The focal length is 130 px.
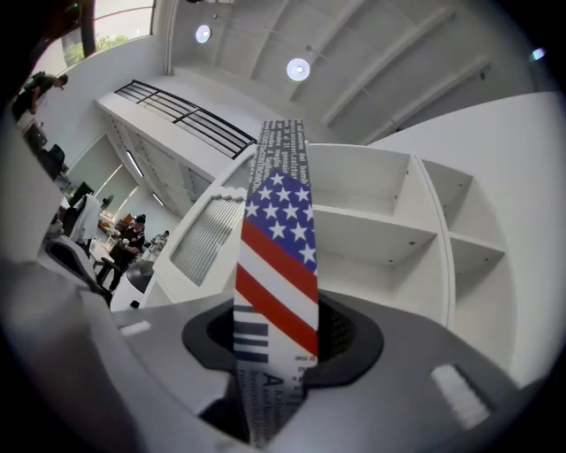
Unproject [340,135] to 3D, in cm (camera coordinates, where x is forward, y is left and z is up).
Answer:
(322.4, -161.2, 251.5)

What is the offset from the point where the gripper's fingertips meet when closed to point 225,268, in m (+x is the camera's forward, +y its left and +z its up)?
(0.142, 0.111, -0.036)

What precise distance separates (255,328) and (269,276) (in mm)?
30

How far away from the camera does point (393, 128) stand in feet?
7.927

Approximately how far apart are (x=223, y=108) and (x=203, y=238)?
11.838ft

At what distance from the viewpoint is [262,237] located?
3.22 inches

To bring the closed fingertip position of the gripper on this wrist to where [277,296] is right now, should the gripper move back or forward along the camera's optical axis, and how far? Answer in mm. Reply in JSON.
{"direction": "back", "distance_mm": 40}

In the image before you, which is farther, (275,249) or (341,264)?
(341,264)

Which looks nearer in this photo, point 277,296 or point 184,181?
point 277,296

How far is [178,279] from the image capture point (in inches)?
10.40

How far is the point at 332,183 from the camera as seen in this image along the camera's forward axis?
0.579 metres

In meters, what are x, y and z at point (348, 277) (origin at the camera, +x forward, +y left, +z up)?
(0.406, -0.214, -0.178)

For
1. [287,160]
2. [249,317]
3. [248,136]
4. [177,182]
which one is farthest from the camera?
[177,182]

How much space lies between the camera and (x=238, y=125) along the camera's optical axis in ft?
8.061

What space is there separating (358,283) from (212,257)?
17.22 inches

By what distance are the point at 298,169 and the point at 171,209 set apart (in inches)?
294.31

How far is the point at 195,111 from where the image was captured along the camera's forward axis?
205.8 centimetres

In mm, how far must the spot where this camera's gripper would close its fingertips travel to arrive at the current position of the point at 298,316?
46

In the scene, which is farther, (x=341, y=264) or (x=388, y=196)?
(x=388, y=196)

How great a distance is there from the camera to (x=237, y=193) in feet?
1.247

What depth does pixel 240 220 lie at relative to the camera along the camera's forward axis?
1.024 feet

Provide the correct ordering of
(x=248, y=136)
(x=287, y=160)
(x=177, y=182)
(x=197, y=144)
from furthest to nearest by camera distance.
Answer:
(x=177, y=182)
(x=248, y=136)
(x=197, y=144)
(x=287, y=160)

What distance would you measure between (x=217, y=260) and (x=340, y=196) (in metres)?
0.561

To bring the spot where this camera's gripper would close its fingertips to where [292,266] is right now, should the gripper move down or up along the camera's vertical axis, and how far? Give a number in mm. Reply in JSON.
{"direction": "up", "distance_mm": 29}

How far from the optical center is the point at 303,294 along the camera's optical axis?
6.7 cm

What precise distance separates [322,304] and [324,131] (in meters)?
4.154

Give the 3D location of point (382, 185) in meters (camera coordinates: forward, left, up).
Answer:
(0.468, -0.406, 0.161)
